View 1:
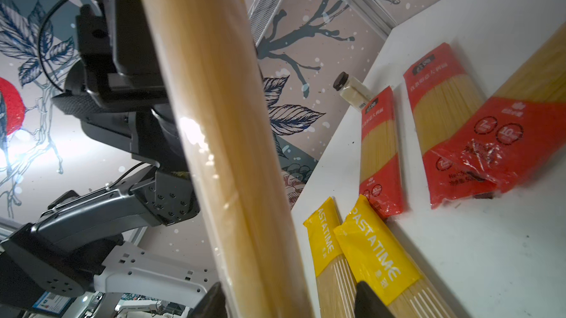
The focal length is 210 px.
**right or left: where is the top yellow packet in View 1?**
right

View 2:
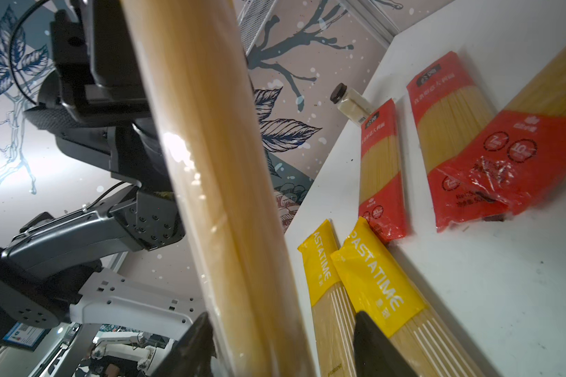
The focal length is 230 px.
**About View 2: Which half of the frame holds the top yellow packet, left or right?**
right

